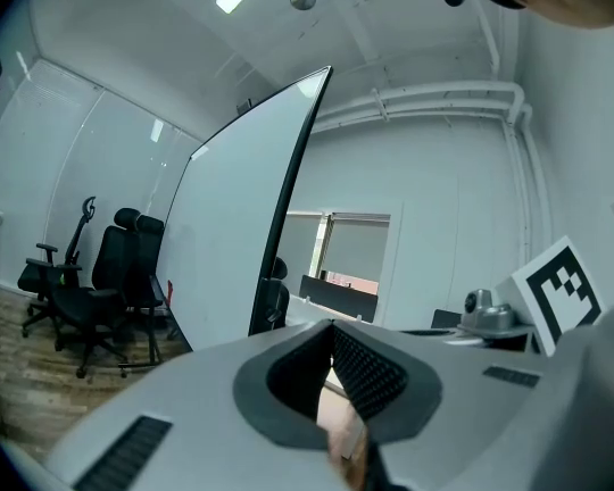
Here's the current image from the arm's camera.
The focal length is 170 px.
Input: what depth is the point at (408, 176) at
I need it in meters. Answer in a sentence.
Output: From the lens, the point at (408, 176) is about 1.33 m away.
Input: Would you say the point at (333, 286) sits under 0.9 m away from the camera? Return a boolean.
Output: False
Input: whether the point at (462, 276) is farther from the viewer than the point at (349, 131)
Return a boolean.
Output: False
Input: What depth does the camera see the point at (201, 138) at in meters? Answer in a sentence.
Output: The z-distance from the camera to the point at (201, 138) is 1.90 m.
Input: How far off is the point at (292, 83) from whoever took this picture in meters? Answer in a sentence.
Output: The point at (292, 83) appears at a camera distance of 0.41 m.
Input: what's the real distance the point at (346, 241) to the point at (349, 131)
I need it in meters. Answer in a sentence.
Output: The distance of the point at (346, 241) from the point at (349, 131) is about 1.41 m.
